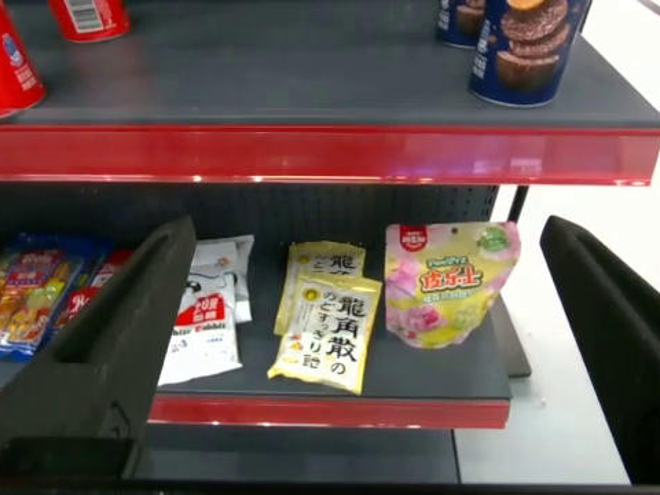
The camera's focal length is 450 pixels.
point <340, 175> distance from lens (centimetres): 32.6
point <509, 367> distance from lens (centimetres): 123.7
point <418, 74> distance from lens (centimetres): 37.2
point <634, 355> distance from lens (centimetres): 8.7
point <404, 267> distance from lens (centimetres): 58.9
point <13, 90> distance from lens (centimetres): 32.3
